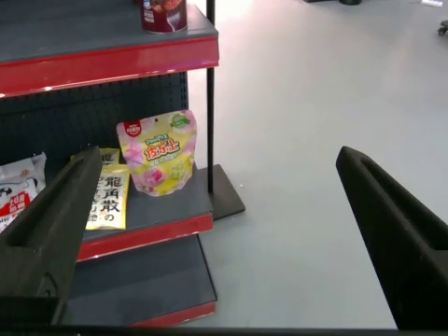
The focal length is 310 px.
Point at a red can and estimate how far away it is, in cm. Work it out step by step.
Location: (169, 20)
Endpoints: (142, 16), (186, 16)
Size in the image = 186 − 142 = 44 px
Real size ≈ 5.9 cm
Distance from the camera = focal length × real size / size in the image = 310 × 5.9 / 44 = 41.6 cm
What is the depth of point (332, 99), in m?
1.968
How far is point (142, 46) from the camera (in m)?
0.400
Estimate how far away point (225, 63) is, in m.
2.208
